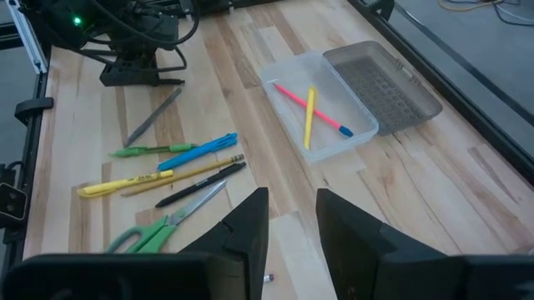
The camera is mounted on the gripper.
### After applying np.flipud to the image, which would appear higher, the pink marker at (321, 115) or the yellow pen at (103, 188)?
The yellow pen.

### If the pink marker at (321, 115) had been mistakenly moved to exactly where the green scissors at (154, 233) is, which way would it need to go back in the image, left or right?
Right.

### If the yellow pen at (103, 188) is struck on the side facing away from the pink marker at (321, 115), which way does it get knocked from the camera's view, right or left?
Right.

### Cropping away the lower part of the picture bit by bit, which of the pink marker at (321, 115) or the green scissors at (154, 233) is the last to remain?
The pink marker.

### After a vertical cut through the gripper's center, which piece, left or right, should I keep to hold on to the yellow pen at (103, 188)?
Left.

